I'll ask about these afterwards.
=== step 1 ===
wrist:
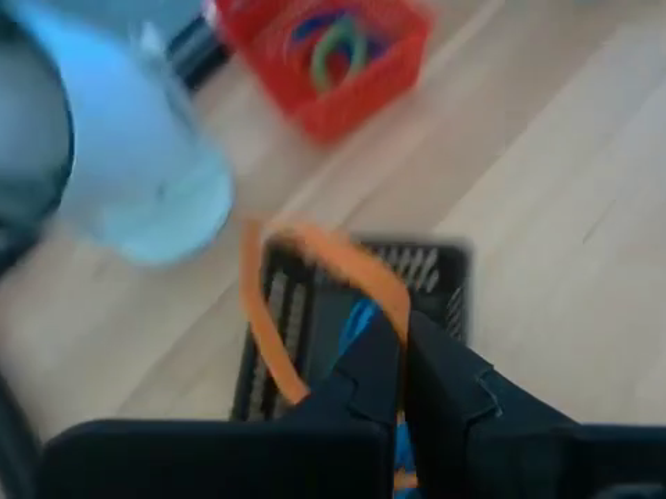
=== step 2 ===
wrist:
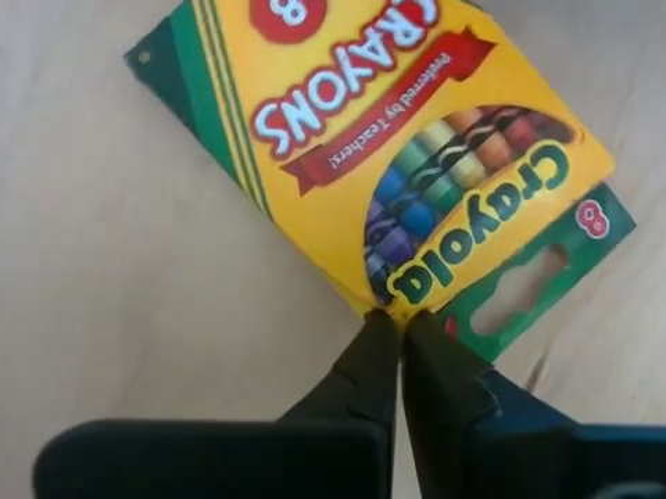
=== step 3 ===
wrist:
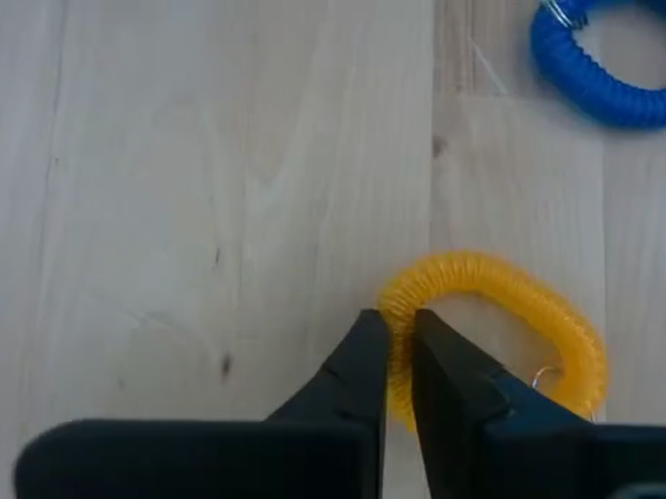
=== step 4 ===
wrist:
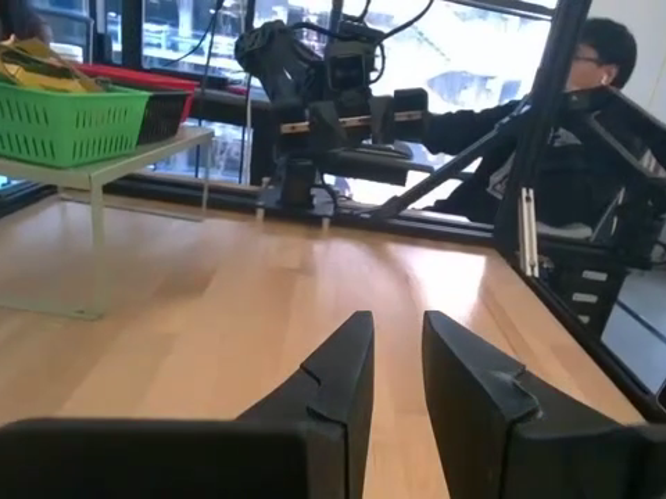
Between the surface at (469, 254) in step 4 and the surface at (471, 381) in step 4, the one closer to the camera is the surface at (471, 381) in step 4.
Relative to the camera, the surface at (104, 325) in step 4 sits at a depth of 0.404 m.
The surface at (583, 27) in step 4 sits 0.641 m from the camera.
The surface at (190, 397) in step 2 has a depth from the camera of 0.113 m.
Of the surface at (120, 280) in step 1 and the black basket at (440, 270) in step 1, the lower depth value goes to the black basket at (440, 270) in step 1.
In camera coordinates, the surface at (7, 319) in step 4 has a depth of 0.390 m.
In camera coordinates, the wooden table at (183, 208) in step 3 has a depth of 0.105 m.
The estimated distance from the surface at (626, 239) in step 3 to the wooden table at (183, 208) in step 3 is 0.107 m.
